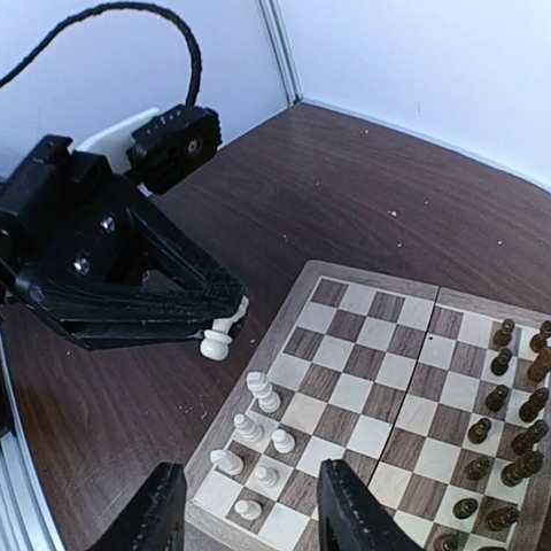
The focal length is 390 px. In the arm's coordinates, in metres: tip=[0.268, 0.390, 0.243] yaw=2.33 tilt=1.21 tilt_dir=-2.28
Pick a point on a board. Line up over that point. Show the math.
Board: at (375, 361)
Spot straight below the gripper: (334, 541)
Gap right in the image ~ 0.056 m
Gap up in the image ~ 0.143 m
Image right, in the arm's axes = (cos(yaw), sin(yaw)) = (cos(2.33), sin(2.33)) = (-0.688, 0.725)
Image up, in the arm's axes = (-sin(yaw), cos(yaw)) = (-0.725, -0.688)
Move = gap right * image right + gap up * image up = 0.056 * (-0.688, 0.725) + 0.143 * (-0.725, -0.688) = (-0.142, -0.058) m
New position = tip + move = (0.268, 0.390) + (-0.142, -0.058) = (0.126, 0.332) m
Length of the move = sqrt((-0.142)**2 + (-0.058)**2) = 0.153 m
Lined up already (within 0.02 m)? 0.153 >= 0.02, so no
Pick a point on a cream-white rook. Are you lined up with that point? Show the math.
Cream-white rook: at (229, 462)
Spot straight below the gripper: (334, 541)
Gap right in the image ~ -0.067 m
Gap up in the image ~ 0.063 m
Image right, in the arm's axes = (cos(yaw), sin(yaw)) = (cos(2.33), sin(2.33)) = (-0.688, 0.725)
Image up, in the arm's axes = (-sin(yaw), cos(yaw)) = (-0.725, -0.688)
Move = gap right * image right + gap up * image up = -0.067 * (-0.688, 0.725) + 0.063 * (-0.725, -0.688) = (0.000, -0.092) m
New position = tip + move = (0.268, 0.390) + (0.000, -0.092) = (0.268, 0.298) m
Length of the move = sqrt(0.000**2 + (-0.092)**2) = 0.092 m
Lined up (within 0.02 m)? 0.092 >= 0.02, so no
